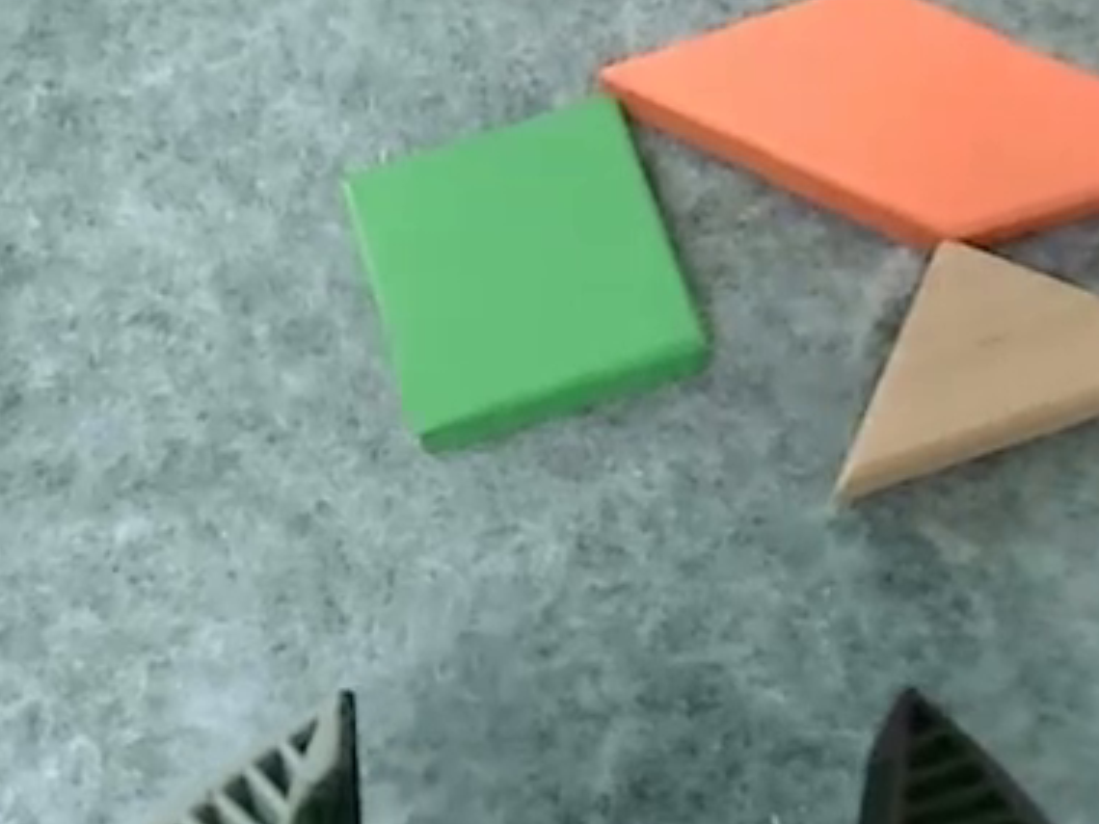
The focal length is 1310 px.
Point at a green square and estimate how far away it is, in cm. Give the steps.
Location: (524, 270)
Endpoints: (379, 318), (669, 228)
Size in pixels = √((669 − 379)² + (318 − 228)²) = 304 px
Actual size ≈ 3.3 cm
Depth = focal length × actual size / size in pixels = 1310 × 3.3 / 304 = 14.2 cm
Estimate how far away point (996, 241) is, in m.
0.147
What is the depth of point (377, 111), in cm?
15.5
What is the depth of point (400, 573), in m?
0.143
